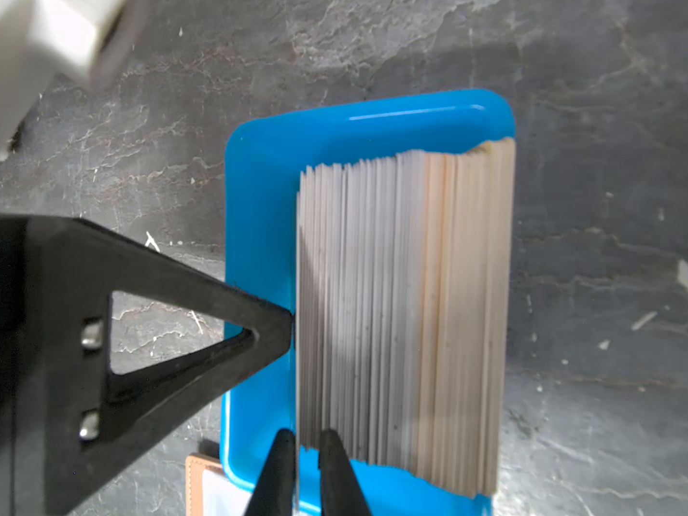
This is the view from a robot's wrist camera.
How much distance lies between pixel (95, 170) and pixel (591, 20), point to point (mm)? 268 mm
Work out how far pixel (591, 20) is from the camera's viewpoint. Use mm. 121 mm
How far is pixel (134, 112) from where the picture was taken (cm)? 19.1 cm
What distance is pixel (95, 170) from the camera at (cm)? 20.5 cm
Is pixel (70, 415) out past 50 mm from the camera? yes
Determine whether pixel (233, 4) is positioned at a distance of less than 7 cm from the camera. no
